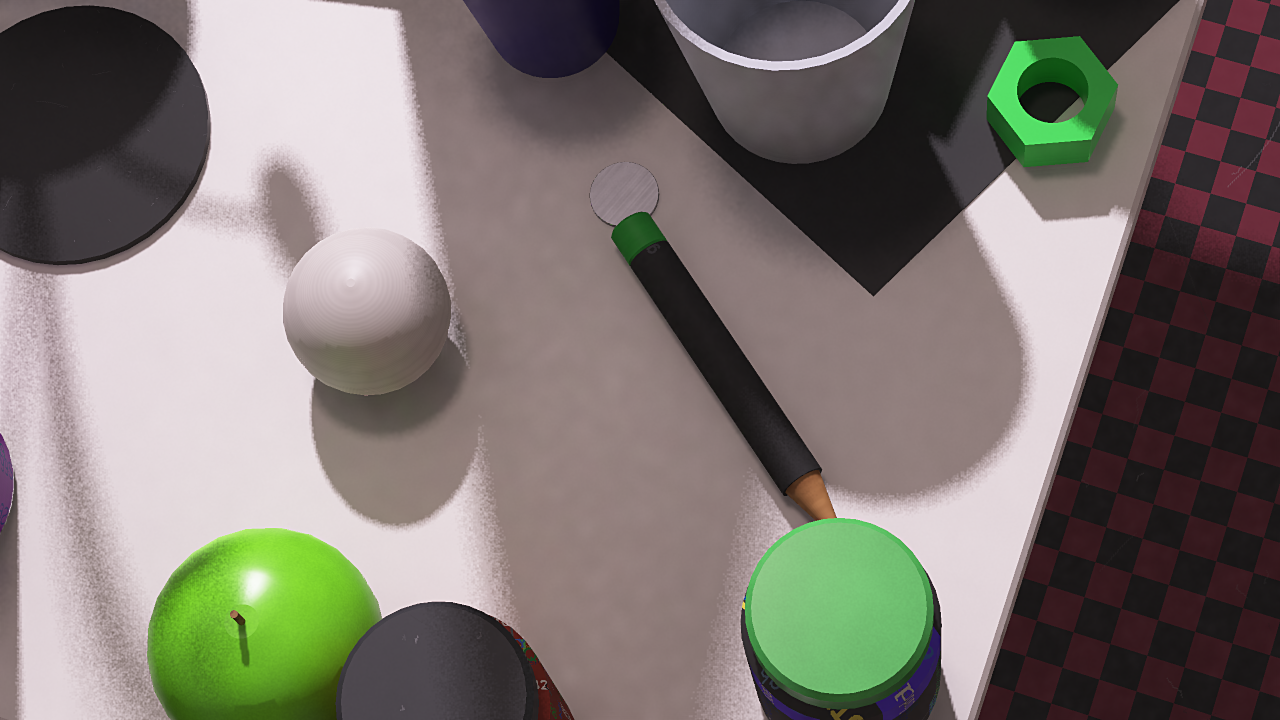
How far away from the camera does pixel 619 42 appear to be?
100.2cm

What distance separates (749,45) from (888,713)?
265mm

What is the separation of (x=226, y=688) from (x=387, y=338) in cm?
12.9

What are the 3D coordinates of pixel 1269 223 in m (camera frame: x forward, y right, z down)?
(1.617, 0.363, -0.079)

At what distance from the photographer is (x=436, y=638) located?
833 mm

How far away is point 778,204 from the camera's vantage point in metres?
0.976

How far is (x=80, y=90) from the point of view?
101.3 centimetres

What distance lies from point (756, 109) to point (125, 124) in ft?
0.785

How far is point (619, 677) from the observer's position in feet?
3.052

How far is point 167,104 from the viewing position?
1008mm

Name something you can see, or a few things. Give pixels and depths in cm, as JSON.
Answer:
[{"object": "nut", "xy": [1059, 68], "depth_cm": 96.9}, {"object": "jar", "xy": [842, 626], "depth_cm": 83.0}]

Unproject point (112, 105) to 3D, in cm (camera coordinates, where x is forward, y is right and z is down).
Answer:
(101.0, -19.0, -9.2)

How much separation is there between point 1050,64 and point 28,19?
1.213 ft

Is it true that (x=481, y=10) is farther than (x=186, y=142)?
No

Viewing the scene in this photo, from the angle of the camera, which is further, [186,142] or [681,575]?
[186,142]

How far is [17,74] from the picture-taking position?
101.8 cm

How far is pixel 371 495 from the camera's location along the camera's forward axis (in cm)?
95.9
